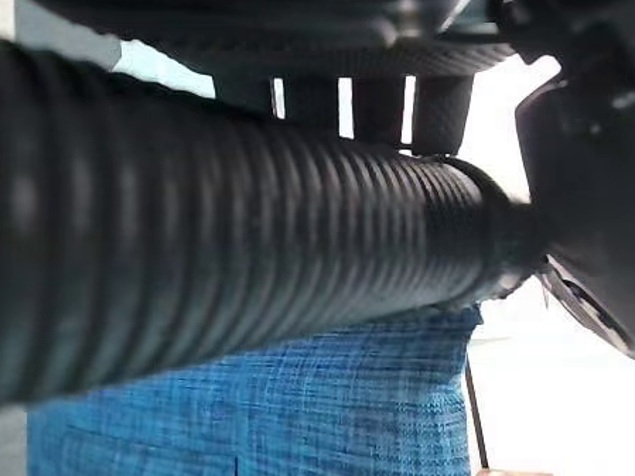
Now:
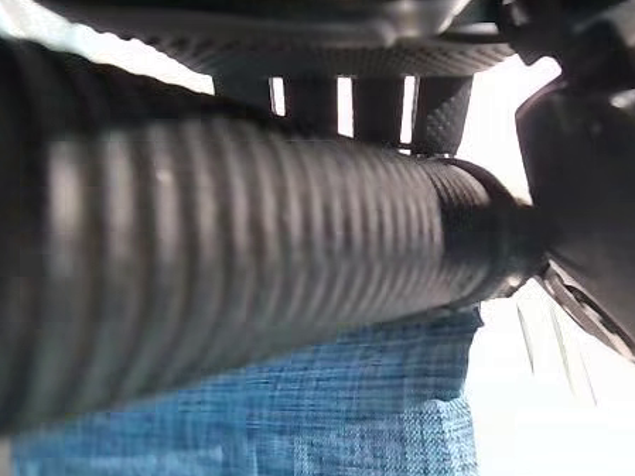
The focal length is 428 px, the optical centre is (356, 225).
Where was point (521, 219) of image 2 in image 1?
on the gripper
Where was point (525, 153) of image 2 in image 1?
on the gripper
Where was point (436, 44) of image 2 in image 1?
on the gripper
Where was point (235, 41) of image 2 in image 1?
on the gripper
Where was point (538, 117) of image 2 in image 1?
on the gripper
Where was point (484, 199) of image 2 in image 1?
on the gripper
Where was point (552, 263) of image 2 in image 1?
on the gripper
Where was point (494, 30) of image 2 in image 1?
on the gripper
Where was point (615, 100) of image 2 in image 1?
on the gripper
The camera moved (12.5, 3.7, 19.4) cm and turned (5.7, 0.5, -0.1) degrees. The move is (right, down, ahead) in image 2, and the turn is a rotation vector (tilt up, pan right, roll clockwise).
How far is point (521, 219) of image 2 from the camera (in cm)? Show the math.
Match in image 1: it moves with the camera, so can't triangulate
Estimated depth ≈ 8.6 cm
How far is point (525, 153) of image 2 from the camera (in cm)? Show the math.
Match in image 1: it moves with the camera, so can't triangulate
Estimated depth ≈ 8.0 cm
